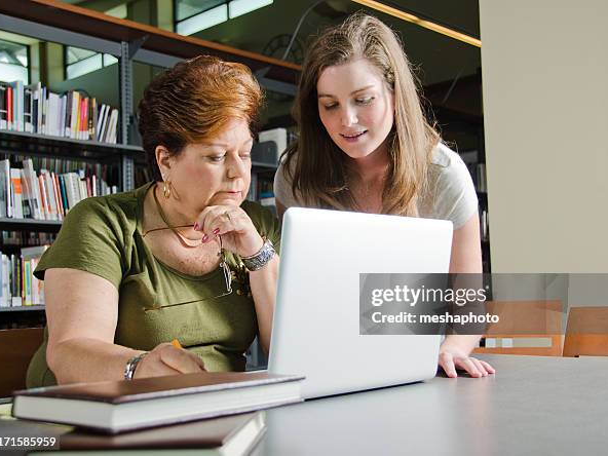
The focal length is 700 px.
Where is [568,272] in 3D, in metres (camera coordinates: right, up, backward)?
(0.95, -0.16, -2.54)

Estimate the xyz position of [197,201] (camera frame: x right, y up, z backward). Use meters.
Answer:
(-0.20, 0.05, -1.30)

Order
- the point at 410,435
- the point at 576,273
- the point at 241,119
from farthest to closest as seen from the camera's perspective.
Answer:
the point at 576,273 > the point at 241,119 > the point at 410,435

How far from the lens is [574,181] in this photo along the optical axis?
253 centimetres

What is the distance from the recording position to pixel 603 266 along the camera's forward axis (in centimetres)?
246

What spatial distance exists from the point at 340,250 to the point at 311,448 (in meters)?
0.30

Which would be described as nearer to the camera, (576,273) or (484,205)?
(576,273)

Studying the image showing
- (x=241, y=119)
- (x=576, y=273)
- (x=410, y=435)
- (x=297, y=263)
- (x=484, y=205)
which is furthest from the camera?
(x=484, y=205)

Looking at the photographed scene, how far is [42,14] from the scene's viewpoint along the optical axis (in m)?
3.82

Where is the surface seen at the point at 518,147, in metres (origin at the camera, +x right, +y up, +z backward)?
(0.81, 0.31, -2.67)

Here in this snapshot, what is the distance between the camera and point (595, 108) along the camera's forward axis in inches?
98.2

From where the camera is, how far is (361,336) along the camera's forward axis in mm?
966

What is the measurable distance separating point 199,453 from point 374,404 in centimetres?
43

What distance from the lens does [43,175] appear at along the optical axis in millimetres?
3986

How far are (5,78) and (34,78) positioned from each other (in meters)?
0.29

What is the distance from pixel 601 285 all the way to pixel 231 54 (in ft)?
9.95

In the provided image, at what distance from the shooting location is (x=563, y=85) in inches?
101

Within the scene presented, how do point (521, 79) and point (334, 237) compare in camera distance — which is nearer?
point (334, 237)

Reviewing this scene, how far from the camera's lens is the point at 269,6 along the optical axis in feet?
23.8

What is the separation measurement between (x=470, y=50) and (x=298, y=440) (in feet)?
20.7

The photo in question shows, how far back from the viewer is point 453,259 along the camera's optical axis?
147 centimetres

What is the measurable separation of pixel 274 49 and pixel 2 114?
3.88m

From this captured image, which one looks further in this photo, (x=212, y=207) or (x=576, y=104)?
(x=576, y=104)
